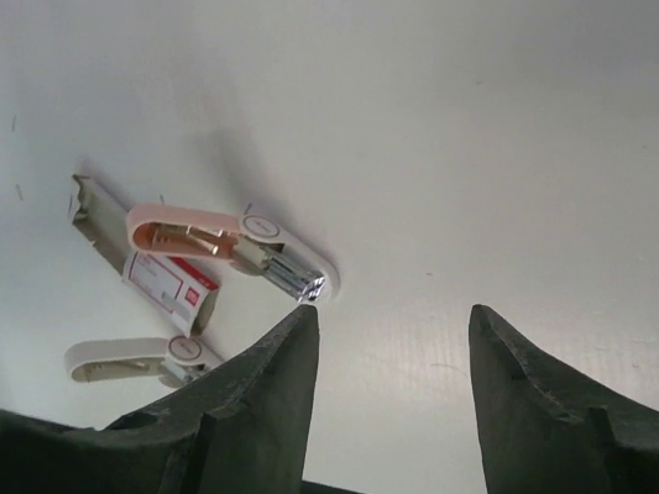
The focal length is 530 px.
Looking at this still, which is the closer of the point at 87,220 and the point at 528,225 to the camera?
the point at 528,225

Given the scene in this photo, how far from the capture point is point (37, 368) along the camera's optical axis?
0.49m

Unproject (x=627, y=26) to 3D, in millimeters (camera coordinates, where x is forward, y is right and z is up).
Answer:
(195, 117, 87)

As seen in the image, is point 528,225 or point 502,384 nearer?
point 502,384

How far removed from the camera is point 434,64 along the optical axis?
0.796 feet

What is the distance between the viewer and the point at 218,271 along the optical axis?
34.8cm

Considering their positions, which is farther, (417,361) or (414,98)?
(417,361)

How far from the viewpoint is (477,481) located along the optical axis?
0.900 feet

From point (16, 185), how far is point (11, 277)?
85 millimetres

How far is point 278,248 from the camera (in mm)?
306

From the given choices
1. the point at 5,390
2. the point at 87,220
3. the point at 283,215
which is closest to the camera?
the point at 283,215

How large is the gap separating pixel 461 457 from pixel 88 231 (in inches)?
11.84

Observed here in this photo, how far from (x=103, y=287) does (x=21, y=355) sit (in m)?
0.15

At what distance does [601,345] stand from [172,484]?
220 mm

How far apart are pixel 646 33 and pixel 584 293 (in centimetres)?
10.9

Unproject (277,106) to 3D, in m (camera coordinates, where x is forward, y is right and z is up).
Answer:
(0.297, -0.027, 0.077)

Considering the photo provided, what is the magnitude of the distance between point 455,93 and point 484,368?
0.16 m

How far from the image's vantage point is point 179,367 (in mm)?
354

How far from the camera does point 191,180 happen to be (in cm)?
34.5

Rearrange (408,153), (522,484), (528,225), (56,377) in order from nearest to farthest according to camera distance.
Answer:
(522,484) → (528,225) → (408,153) → (56,377)

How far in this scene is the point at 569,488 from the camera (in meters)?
0.06

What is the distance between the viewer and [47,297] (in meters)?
0.46

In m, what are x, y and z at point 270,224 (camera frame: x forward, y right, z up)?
(0.309, -0.032, 0.013)
